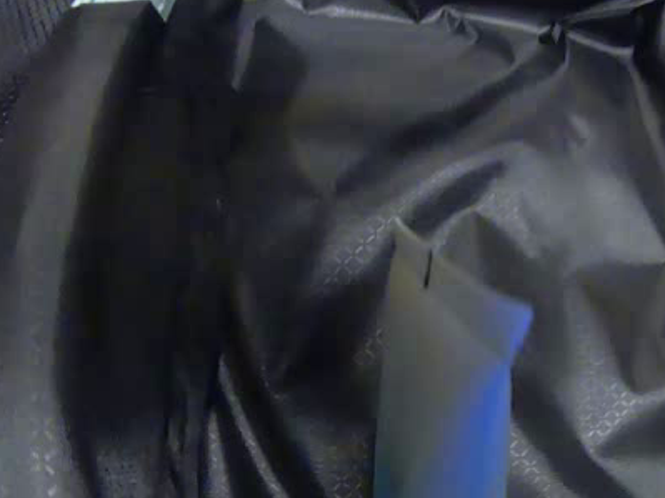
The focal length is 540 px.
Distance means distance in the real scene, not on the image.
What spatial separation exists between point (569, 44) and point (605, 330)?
0.478ft

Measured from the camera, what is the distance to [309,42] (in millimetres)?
192

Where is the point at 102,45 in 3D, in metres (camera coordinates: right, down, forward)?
(-0.058, -0.058, 0.114)

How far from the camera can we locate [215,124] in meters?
0.165

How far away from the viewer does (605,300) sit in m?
0.166

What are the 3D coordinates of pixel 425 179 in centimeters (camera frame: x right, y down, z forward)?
(3.0, -2.7, 17.3)

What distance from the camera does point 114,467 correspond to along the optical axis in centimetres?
9.0

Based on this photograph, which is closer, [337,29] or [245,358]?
[245,358]

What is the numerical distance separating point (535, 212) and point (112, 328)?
0.139m

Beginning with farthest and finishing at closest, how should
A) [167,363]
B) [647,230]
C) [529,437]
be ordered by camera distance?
[647,230], [529,437], [167,363]

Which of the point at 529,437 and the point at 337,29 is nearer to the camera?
the point at 529,437

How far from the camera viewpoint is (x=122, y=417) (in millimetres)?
98

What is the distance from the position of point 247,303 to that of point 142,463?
6.5 centimetres

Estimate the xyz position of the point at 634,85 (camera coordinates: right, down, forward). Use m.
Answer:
(0.130, -0.090, 0.205)

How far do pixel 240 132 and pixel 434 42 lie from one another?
0.086 meters

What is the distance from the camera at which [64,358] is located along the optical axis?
3.44 inches

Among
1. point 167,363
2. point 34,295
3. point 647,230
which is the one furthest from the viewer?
point 647,230

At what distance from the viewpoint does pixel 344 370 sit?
0.492ft

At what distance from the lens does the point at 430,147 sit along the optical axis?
0.178m

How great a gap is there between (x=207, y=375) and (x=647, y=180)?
0.180m

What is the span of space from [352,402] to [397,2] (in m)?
0.173

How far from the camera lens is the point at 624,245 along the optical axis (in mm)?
174

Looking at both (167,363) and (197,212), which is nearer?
(167,363)
